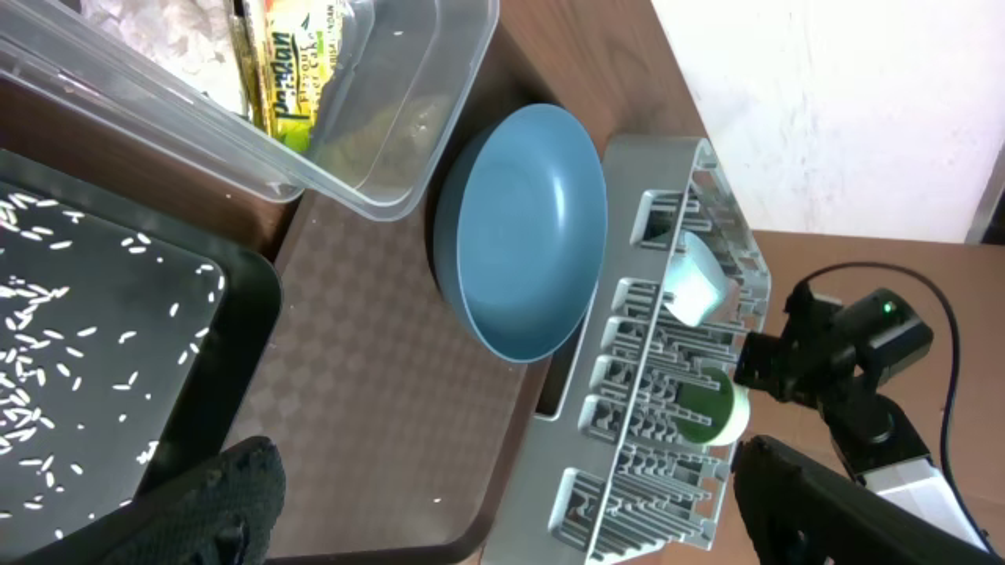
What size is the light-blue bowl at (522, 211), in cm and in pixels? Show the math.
True span: about 19.7 cm
Edges: (520, 110), (520, 361)
Span in the image = 361 - 110 = 251 px
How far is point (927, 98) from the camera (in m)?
0.610
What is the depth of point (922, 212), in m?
0.834
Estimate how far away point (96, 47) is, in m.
0.134
